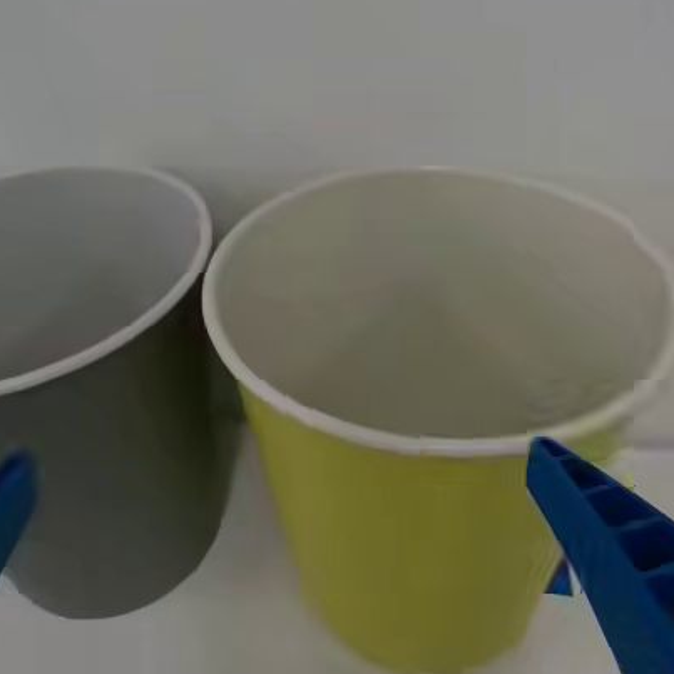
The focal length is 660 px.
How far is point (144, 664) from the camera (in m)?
0.384
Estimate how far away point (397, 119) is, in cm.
37.4
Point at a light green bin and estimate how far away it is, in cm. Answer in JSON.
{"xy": [403, 556], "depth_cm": 27.8}
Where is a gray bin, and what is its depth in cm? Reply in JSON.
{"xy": [87, 489], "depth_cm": 32.5}
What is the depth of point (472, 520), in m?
0.249
